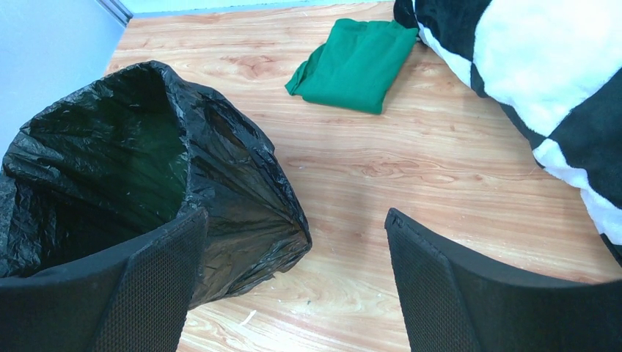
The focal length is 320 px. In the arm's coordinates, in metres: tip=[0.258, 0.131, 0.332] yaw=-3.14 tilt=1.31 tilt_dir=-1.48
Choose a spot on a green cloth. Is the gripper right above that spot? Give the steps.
Green cloth: at (344, 78)
Where the gripper would land: (373, 282)
Offset right in the image: about -0.015 m
Offset up in the image: about 0.306 m
Image right, in the arm's axes = (cos(yaw), sin(yaw)) = (cos(-3.14), sin(-3.14)) = (-1.000, -0.002)
Image up, in the arm's axes = (-sin(yaw), cos(yaw)) = (0.002, -1.000)
Move = offset right * image right + offset up * image up = -0.015 * (-1.000, -0.002) + 0.306 * (0.002, -1.000) = (0.016, -0.306) m
New position = tip + move = (0.258, 0.131) + (0.016, -0.306) = (0.274, -0.175) m
Length of the move = sqrt(0.016^2 + (-0.306)^2) = 0.306 m
Lined up (within 0.02 m)? 0.306 >= 0.02, so no
